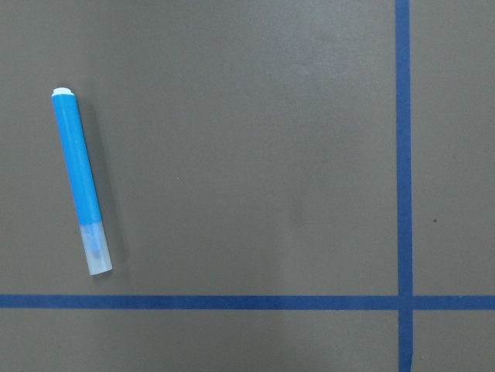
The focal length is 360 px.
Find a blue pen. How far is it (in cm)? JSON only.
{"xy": [64, 101], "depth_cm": 25.0}
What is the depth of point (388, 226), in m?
0.250
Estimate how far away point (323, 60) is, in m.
0.254
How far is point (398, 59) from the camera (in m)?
0.252
